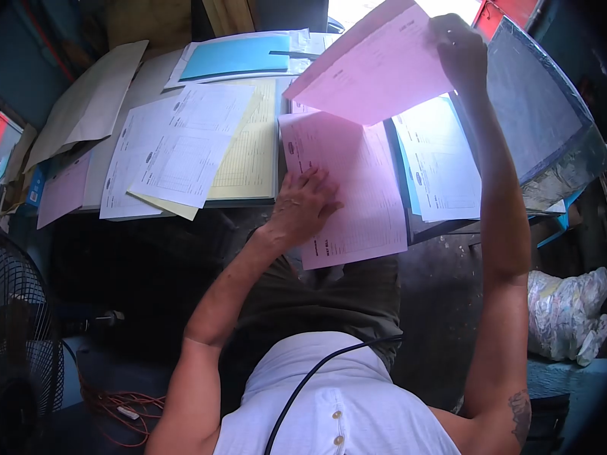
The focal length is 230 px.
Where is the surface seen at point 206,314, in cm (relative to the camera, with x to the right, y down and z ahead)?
(-14.8, 13.6, 32.1)

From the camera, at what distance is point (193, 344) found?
0.294m

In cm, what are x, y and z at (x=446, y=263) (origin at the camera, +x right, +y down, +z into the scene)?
(82.6, 20.6, 114.4)

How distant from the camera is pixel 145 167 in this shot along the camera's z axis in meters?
0.443

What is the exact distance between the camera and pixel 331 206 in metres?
0.399

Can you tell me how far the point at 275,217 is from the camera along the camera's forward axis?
1.251 ft

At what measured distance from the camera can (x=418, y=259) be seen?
115.3 centimetres

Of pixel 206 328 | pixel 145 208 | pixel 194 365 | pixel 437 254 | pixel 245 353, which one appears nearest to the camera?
pixel 194 365

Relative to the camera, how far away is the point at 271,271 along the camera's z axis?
64.6cm

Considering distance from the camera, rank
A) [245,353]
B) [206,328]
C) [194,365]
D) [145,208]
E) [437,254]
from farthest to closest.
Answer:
[437,254], [245,353], [145,208], [206,328], [194,365]

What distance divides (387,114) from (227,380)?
2.175 feet

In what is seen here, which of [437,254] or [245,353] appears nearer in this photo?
[245,353]

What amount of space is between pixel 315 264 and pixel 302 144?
0.818 feet

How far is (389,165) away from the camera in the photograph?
460 millimetres

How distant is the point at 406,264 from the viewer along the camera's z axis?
115.1 cm

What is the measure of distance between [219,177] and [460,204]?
1.742ft

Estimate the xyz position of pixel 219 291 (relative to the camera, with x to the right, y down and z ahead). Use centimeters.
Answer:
(-13.0, 10.1, 33.5)

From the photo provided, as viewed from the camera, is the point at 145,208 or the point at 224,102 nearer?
the point at 145,208

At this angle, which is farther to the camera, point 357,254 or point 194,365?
point 357,254

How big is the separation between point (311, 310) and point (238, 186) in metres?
0.324

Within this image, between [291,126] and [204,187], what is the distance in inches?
9.13

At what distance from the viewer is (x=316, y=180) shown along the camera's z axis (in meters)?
0.405

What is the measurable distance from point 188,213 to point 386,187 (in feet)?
1.318
